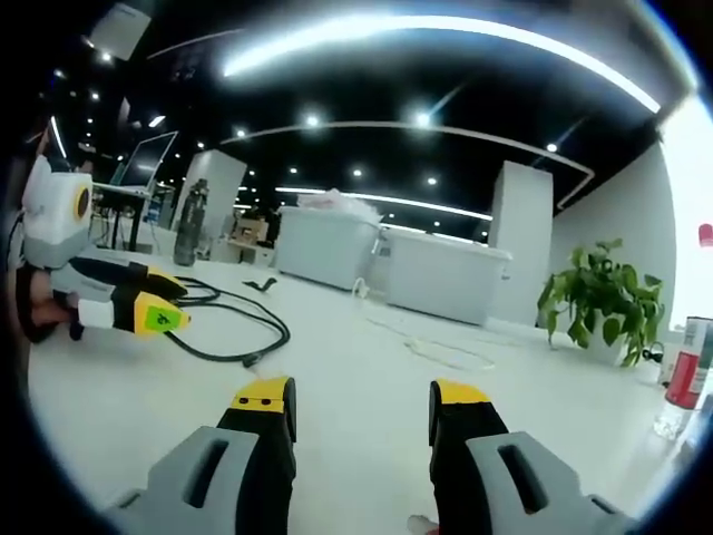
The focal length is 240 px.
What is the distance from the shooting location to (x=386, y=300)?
2.511 feet

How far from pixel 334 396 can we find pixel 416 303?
58.8 cm

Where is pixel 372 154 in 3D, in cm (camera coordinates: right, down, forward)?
(7.8, -211.5, 402.3)

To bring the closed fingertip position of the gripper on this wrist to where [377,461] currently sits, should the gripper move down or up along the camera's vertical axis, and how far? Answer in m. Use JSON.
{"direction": "down", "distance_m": 0.056}

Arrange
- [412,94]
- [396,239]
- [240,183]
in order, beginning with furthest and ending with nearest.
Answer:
[240,183]
[412,94]
[396,239]

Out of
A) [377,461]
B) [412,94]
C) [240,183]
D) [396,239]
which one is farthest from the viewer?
[240,183]

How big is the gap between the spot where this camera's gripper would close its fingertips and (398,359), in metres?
0.169

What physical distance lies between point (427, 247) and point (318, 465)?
66.9 cm

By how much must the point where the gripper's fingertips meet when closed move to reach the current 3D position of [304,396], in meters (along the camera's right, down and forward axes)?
(-0.060, 0.043, 0.030)

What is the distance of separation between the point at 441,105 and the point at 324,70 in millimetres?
1498

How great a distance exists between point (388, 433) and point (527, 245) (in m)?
2.957

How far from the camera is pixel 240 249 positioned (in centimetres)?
356.0

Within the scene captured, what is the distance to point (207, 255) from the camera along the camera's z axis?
3.432 m

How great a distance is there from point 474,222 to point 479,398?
557.7 centimetres

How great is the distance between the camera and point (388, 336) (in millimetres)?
386

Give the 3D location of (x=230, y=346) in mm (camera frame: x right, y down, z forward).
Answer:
(-140, 78, 199)

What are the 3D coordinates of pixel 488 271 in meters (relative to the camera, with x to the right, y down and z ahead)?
(0.362, 0.009, 0.648)

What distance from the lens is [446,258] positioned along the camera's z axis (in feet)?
2.256

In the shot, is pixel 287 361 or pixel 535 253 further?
pixel 535 253

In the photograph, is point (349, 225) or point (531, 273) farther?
point (531, 273)

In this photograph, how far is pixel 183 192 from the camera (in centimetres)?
379.9

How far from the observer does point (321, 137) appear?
3.801 m

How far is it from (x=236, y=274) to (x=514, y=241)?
2.811m

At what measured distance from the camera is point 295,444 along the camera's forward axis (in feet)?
0.336

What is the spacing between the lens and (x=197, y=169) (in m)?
3.813

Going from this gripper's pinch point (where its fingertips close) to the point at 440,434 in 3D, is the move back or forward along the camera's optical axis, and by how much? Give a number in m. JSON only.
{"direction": "back", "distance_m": 0.062}

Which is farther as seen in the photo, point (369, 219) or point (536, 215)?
point (536, 215)
